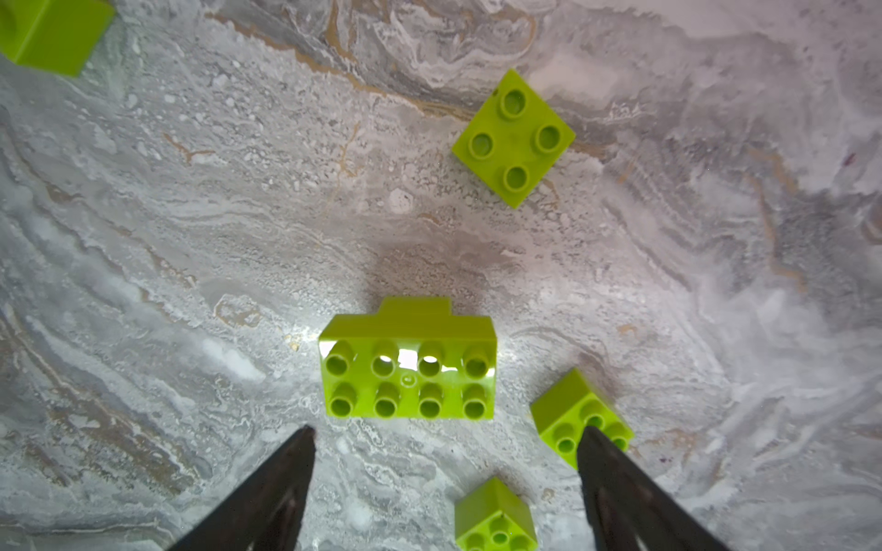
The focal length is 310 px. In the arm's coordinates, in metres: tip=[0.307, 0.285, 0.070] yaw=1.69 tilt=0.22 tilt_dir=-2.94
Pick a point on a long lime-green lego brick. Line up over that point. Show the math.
Long lime-green lego brick: pixel (409, 360)
Spot straight below the gripper: (444, 405)
Error right in the image ≈ -0.012 m
Error up in the image ≈ 0.016 m
Image right, in the arm's axes = (cos(yaw), sin(yaw)) = (cos(1.69), sin(1.69)) = (-0.119, 0.993)
Image up, in the arm's axes = (-sin(yaw), cos(yaw)) = (-0.993, -0.119)
Move = error right × image right + error up × image up = -0.012 × (-0.119, 0.993) + 0.016 × (-0.993, -0.119) = (-0.014, -0.014) m
Target = tip + move = (0.307, 0.285) + (-0.014, -0.014) = (0.293, 0.271) m
Distance to move = √((-0.014)² + (-0.014)²) = 0.01980 m
Lined up before moving (within 0.02 m)? 0.01980 < 0.02, so yes
